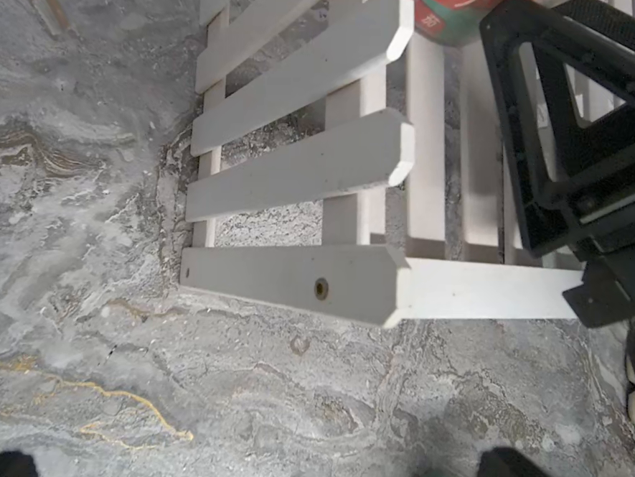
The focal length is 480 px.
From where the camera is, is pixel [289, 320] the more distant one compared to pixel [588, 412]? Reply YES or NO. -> NO
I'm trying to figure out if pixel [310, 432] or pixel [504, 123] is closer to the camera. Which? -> pixel [504, 123]
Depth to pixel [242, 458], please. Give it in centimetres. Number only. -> 28.8
